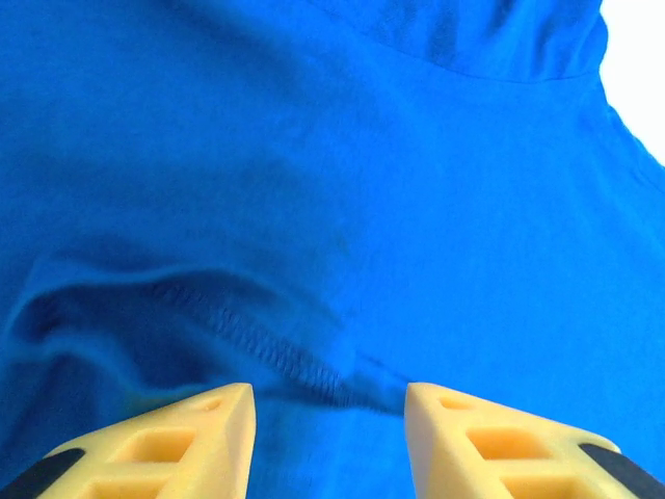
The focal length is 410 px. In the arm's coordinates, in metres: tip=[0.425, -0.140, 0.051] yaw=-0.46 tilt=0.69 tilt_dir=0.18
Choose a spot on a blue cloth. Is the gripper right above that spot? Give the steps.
Blue cloth: at (328, 203)
Spot straight below the gripper: (280, 372)
Offset right in the picture: about 0.017 m
Offset up in the picture: about 0.047 m
Picture right, in the arm's axes = (cos(yaw), sin(yaw)) = (cos(-0.46), sin(-0.46)) = (0.896, -0.444)
Picture up, in the arm's axes = (-sin(yaw), cos(yaw)) = (0.444, 0.896)
Move = offset right * picture right + offset up * picture up = 0.017 * (0.896, -0.444) + 0.047 * (0.444, 0.896) = (0.036, 0.035) m
New position = tip + move = (0.425, -0.140) + (0.036, 0.035) = (0.461, -0.105) m
Length of the move = sqrt(0.036^2 + 0.035^2) = 0.050 m
Lined up (within 0.02 m)? 0.050 >= 0.02, so no
